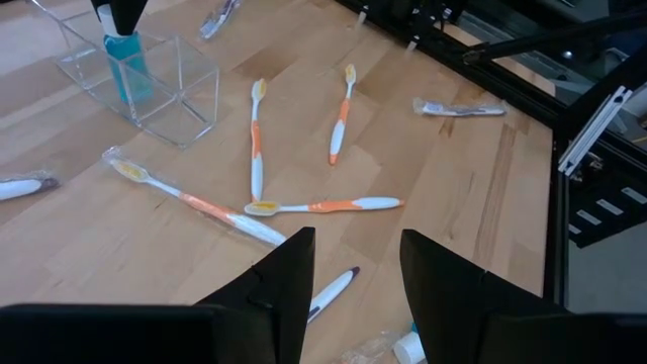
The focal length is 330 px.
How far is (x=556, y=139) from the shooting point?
582mm

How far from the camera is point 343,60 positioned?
20.57 inches

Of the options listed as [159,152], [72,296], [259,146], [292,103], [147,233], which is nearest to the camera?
[72,296]

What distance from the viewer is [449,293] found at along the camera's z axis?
0.235 ft

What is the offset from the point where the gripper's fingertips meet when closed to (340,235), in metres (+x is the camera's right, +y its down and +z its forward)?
(0.004, 0.033, 0.235)

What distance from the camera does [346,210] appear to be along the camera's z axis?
0.36 m

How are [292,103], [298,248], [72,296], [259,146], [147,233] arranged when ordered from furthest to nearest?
1. [292,103]
2. [259,146]
3. [147,233]
4. [72,296]
5. [298,248]

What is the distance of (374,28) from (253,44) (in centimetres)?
25.1

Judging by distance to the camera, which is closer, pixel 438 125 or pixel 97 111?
pixel 97 111

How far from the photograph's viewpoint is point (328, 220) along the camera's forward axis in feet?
1.15

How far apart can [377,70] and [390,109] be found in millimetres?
91

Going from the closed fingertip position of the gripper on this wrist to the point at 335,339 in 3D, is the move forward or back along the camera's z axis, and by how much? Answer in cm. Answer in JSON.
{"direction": "forward", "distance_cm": 17.7}

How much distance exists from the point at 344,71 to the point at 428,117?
0.487 ft

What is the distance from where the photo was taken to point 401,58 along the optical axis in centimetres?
57.9

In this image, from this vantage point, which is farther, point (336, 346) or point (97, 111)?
point (97, 111)

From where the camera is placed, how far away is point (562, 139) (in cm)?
57.5

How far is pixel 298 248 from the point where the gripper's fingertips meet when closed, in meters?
0.03

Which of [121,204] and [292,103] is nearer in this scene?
[121,204]

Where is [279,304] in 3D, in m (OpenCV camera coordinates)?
(-0.009, 0.022, 0.061)

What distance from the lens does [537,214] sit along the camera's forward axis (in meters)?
0.46

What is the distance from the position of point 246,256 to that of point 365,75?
0.35 meters

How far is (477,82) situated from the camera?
603 millimetres

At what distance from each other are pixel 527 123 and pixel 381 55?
28.9 cm

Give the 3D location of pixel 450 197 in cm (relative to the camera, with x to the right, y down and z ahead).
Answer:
(16.1, 1.6, 42.4)

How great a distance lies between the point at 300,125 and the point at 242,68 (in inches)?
4.71

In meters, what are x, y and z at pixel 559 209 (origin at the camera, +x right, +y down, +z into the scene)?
(0.339, 0.036, 0.472)

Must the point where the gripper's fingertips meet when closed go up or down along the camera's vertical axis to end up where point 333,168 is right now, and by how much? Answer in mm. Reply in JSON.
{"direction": "up", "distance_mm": 39}
